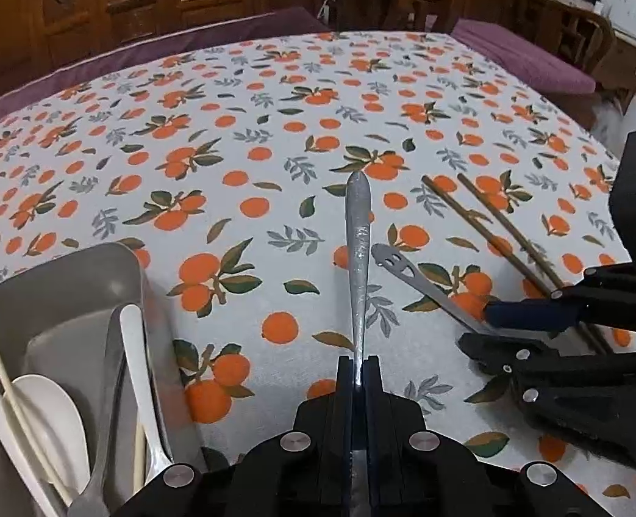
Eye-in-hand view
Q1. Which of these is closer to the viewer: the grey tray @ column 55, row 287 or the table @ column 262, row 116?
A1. It's the grey tray.

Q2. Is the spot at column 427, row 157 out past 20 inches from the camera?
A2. No.

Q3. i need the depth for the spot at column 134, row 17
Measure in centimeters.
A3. Looks like 86.5 centimeters.

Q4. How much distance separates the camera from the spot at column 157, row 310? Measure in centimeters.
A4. About 19.2 centimeters.

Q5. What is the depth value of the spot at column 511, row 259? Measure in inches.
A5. Maybe 9.8 inches.

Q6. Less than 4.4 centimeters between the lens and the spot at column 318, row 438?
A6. No.

